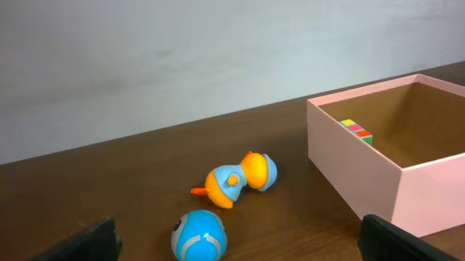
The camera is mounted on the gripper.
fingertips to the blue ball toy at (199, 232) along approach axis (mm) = 114
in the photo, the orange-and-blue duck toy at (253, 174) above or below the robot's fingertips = above
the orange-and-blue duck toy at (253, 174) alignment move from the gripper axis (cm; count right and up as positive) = [+1.7, -12.2]
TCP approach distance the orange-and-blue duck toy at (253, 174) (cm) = 22.0
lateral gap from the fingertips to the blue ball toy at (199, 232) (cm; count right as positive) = -4.0
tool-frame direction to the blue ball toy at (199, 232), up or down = down
